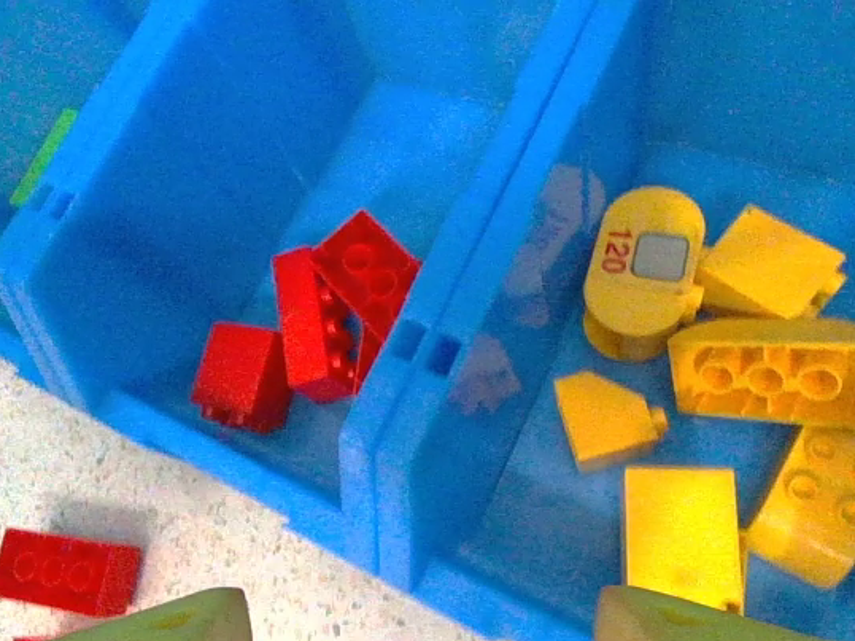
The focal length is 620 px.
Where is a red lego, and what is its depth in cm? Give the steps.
Position in the image: (69, 573)
Edges: (57, 607), (71, 539)
Apparent size = √((71 − 57)² + (607 − 539)²) = 69 px
Real size ≈ 3.0 cm
Distance from the camera = focal length × real size / apparent size = 620 × 3.0 / 69 = 27.0 cm
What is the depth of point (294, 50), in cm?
27.8
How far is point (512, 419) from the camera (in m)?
0.240
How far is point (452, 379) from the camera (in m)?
0.163
